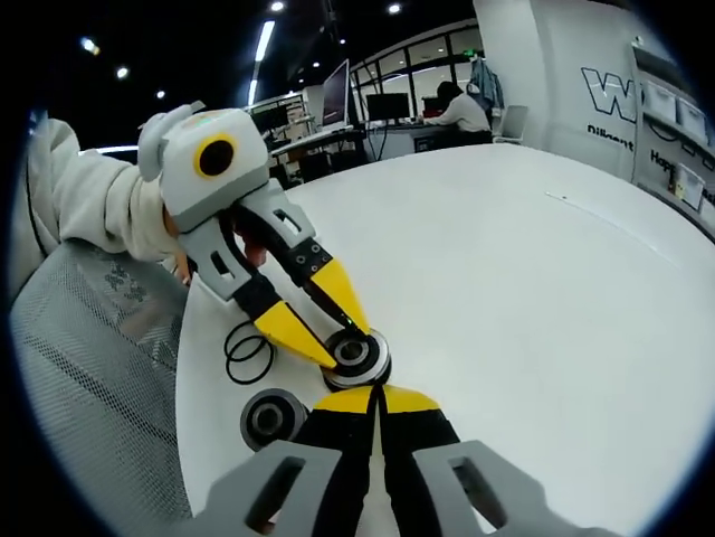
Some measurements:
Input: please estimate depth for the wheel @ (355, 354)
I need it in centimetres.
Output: approx. 12.8 centimetres
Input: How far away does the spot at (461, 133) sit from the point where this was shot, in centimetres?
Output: approx. 165.1 centimetres
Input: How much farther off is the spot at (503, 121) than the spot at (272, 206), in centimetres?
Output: approx. 148.7 centimetres
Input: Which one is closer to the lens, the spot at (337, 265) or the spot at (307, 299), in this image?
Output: the spot at (337, 265)
